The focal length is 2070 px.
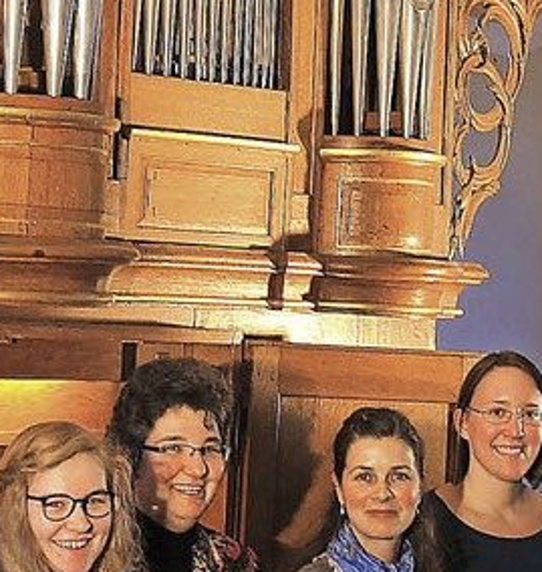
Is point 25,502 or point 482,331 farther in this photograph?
point 482,331

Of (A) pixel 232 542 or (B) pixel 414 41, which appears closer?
(A) pixel 232 542

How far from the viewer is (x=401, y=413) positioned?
4684mm

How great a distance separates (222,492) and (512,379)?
0.84 meters

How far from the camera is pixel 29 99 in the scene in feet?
15.6

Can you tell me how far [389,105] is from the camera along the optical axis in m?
5.49

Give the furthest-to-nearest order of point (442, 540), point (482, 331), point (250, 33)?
point (482, 331) > point (250, 33) > point (442, 540)

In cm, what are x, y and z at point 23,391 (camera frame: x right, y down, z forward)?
(-55, 23, 458)

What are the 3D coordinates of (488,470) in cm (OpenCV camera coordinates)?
(48, 40, 454)

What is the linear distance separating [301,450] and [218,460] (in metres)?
0.77

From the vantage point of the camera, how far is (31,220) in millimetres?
4770

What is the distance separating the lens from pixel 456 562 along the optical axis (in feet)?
14.7

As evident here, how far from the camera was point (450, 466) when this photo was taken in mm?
5190

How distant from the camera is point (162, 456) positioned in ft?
13.9

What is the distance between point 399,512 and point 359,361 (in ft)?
2.55

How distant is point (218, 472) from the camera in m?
4.25

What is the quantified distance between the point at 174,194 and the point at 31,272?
1.60ft

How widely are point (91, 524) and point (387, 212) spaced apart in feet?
6.47

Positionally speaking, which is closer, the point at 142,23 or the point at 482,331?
the point at 142,23

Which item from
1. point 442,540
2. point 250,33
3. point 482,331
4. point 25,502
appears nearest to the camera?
point 25,502

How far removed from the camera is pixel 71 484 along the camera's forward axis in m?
3.68

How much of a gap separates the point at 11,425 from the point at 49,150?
66cm

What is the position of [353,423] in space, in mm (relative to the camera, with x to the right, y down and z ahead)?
(174, 291, 4378)
